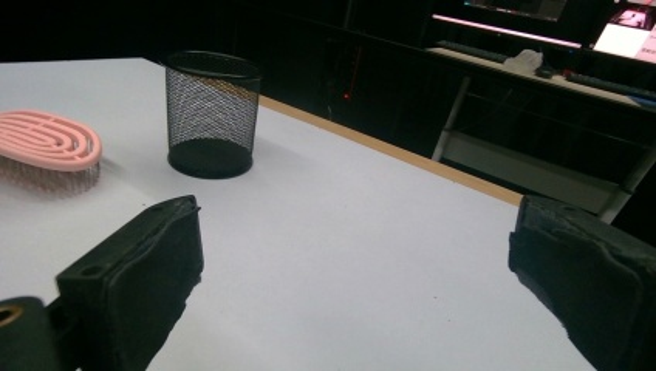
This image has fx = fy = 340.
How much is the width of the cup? 7.7 centimeters.
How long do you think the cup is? 12.5 centimeters.
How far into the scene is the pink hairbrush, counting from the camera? 25.0 centimeters.
